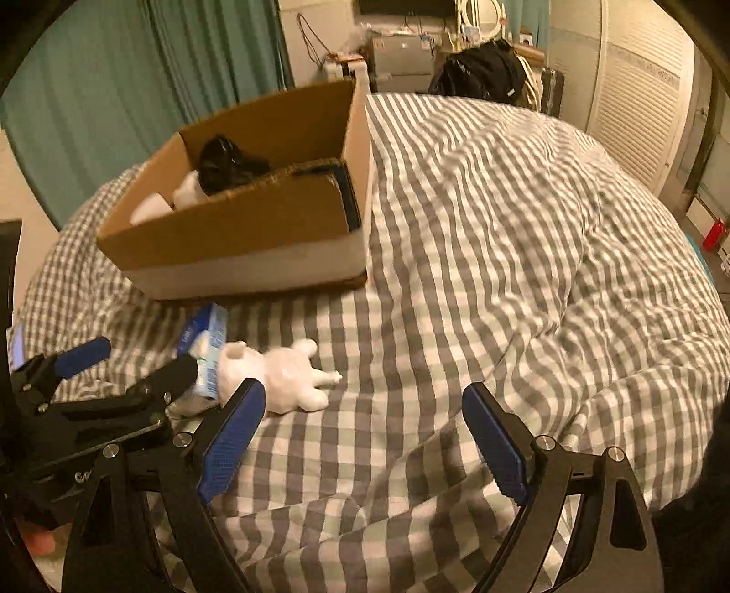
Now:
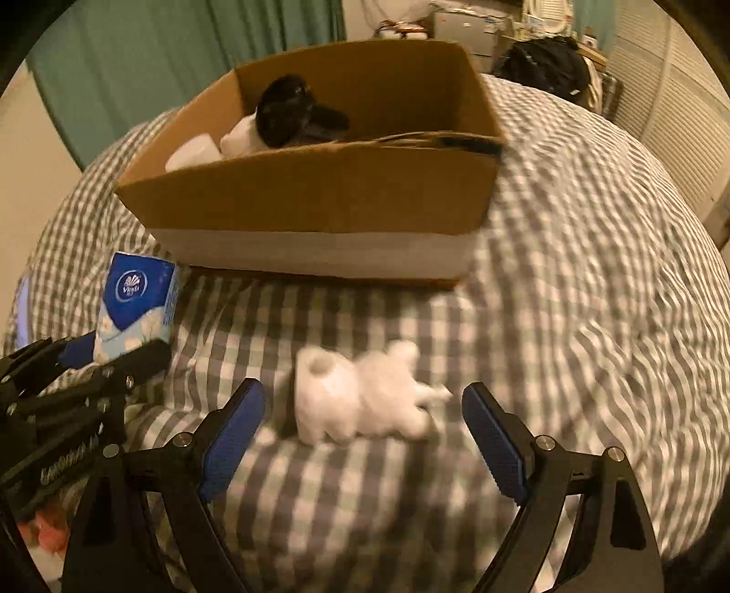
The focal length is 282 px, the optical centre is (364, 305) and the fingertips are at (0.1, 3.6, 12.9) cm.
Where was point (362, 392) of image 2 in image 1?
[268, 374]
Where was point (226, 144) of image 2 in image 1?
[177, 197]
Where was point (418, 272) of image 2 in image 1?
[323, 275]
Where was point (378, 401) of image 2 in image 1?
[280, 382]
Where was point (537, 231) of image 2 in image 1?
[434, 225]
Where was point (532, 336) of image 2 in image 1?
[429, 311]
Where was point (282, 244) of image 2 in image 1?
[222, 270]
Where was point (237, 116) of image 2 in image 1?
[184, 172]
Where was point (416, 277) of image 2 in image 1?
[325, 280]
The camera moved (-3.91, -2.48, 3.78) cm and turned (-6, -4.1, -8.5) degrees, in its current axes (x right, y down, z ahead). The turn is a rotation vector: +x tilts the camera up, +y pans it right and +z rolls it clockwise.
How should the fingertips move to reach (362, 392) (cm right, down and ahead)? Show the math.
Same point in image 1: (268, 374)
Lens distortion: too large to triangulate
Depth by eye ≈ 12.6 cm
Right of the camera = (x − centre x) × depth / focal length = (362 − 364) × 12.6 / 282 = -0.1 cm
Down from the camera = (y − centre y) × depth / focal length = (392 − 305) × 12.6 / 282 = 3.9 cm
From the fingertips = (right, down, depth) − fingertips = (-0.1, 3.9, 12.6) − (0.1, 3.6, 12.9) = (-0.2, 0.3, -0.3) cm
Would closing now pinch that exact spot? yes
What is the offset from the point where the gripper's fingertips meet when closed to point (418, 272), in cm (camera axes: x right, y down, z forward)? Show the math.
Same point in image 1: (323, 275)
Lens distortion: small
With the camera's turn undone = (323, 275) rotated by (6, 4.1, 8.5) degrees = (350, 241)
Shift in x = 350 − 418 = -68 px
Pixels from centre = 350 − 364 = -14 px
Depth = (focal length × move right − pixels from centre × move ahead) / shift = (282 × (-3.91) − (-14) × 3.78) / (-68) = (-1102.62 − (-52.92)) / (-68) = -1049.7 / (-68) = 15.4 cm
Right of the camera = (x − centre x) × depth / focal length = (418 − 364) × 15.4 / 282 = 2.9 cm
Down from the camera = (y − centre y) × depth / focal length = (272 − 305) × 15.4 / 282 = -1.8 cm
From the fingertips = (right, down, depth) − fingertips = (2.9, -1.8, 15.4) − (0.1, 3.6, 12.9) = (2.8, -5.4, 2.5) cm
Would closing now pinch that exact spot? no
